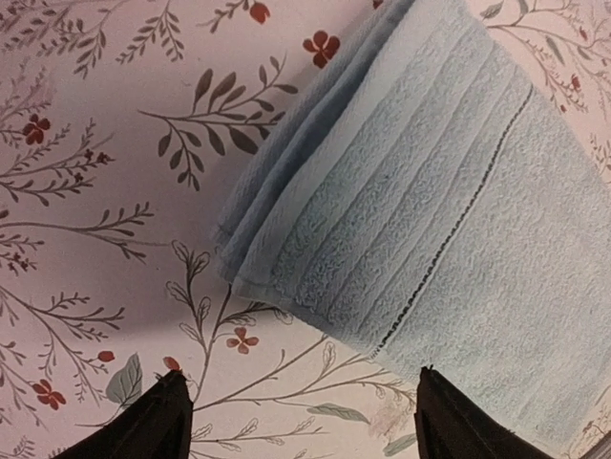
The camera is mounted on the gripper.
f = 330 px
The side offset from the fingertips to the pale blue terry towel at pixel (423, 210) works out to five centimetres right.
